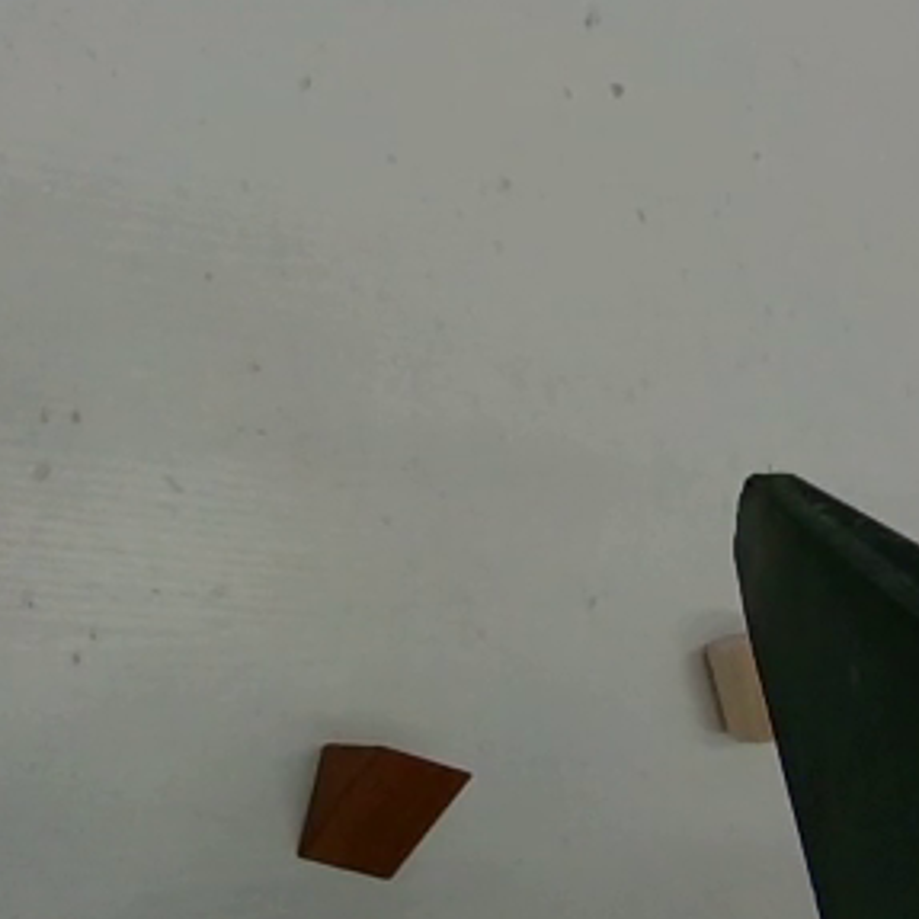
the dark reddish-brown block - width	0.033 m
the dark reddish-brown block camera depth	0.323 m
